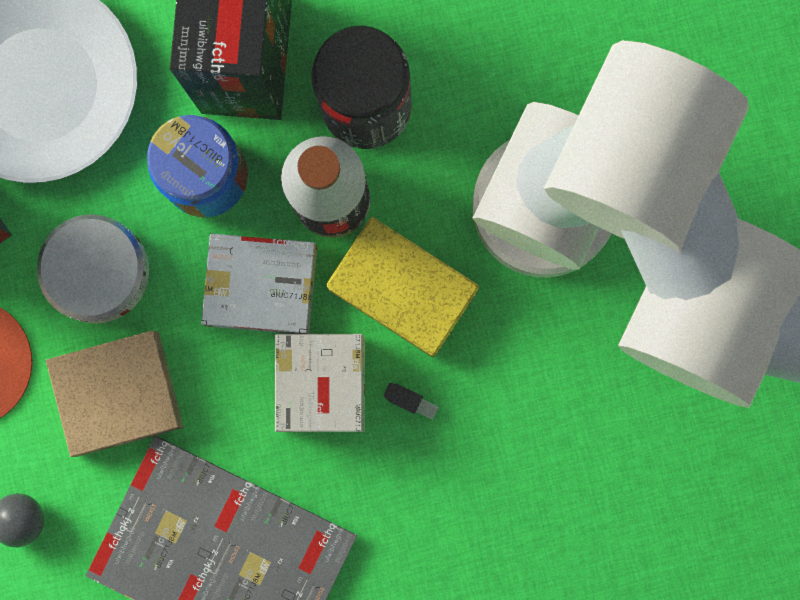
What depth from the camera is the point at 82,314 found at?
4.432 feet

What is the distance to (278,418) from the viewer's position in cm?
131.8

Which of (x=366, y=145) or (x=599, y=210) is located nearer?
(x=599, y=210)

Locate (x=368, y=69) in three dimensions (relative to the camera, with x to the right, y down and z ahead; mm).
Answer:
(-23, -170, 1262)

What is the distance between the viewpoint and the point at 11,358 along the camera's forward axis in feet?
4.53

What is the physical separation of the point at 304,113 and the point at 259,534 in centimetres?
34.2

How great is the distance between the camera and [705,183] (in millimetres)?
981

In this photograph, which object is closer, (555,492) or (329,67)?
(329,67)

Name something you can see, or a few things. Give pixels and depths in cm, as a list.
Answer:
- box [114, 393]: 135.1 cm

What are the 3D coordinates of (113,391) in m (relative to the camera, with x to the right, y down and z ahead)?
(-0.226, 0.072, 1.351)

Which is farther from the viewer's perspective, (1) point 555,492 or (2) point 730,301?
(1) point 555,492

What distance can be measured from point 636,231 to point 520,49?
1.423 feet

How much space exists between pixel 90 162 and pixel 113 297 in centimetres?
11.2

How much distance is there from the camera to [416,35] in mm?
1400

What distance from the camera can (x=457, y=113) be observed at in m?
1.39

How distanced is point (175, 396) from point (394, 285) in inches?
7.86

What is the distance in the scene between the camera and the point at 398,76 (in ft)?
4.14

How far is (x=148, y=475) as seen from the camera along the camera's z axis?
53.61 inches
